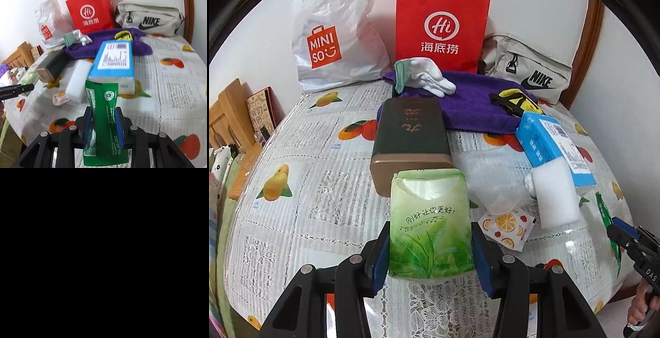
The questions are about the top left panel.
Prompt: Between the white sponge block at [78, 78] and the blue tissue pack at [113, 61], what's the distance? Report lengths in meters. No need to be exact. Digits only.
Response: 0.08

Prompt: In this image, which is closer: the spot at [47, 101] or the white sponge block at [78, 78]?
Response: white sponge block at [78, 78]

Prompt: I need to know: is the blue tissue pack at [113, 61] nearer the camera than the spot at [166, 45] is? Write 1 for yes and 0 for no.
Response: 1

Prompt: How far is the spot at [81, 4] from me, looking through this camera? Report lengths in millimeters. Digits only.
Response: 375

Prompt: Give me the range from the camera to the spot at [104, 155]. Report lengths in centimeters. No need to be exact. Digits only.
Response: 8

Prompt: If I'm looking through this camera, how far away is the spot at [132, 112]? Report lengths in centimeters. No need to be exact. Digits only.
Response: 17

